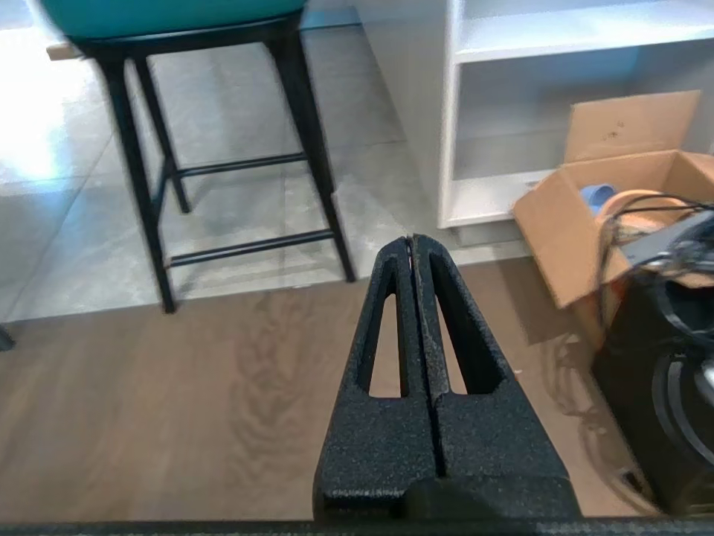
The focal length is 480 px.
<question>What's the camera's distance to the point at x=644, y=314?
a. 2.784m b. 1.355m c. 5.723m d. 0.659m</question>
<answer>d</answer>
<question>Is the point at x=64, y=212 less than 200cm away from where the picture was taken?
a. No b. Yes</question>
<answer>b</answer>
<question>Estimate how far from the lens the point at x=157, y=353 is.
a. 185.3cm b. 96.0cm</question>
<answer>b</answer>
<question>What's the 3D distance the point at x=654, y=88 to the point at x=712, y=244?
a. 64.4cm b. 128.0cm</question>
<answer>a</answer>
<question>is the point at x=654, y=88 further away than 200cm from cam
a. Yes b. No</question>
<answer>b</answer>
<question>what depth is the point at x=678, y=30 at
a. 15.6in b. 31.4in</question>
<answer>b</answer>
